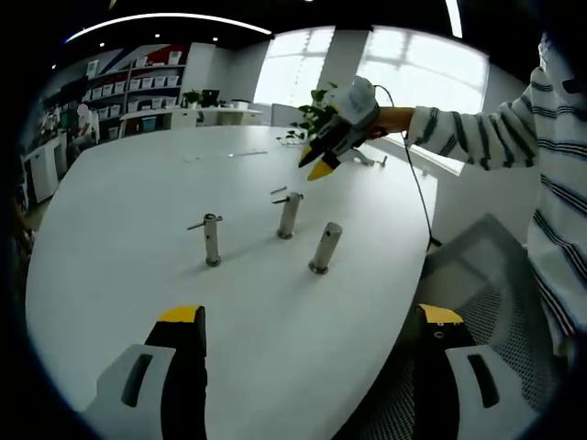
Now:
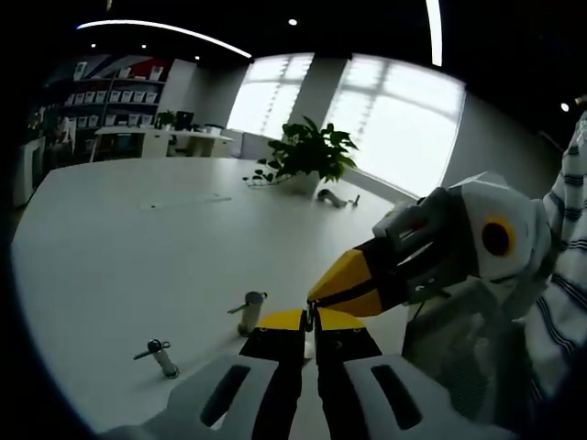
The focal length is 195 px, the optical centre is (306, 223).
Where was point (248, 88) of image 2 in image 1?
[271, 63]
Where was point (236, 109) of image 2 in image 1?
[261, 84]
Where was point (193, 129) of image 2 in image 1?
[219, 105]
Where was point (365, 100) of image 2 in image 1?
[390, 70]
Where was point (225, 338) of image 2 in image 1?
[264, 239]
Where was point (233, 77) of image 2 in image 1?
[255, 54]
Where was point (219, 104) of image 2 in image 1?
[244, 81]
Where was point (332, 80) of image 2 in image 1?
[356, 51]
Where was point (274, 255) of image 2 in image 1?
[308, 190]
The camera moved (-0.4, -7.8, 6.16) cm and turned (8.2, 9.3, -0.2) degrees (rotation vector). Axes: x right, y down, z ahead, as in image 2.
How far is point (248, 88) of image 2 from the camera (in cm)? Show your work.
Same point in image 1: (271, 63)
Lens distortion: too large to triangulate
Estimated depth ≈ 329.5 cm
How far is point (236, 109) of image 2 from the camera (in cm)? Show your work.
Same point in image 1: (261, 84)
Lens distortion: too large to triangulate
Estimated depth ≈ 352.8 cm
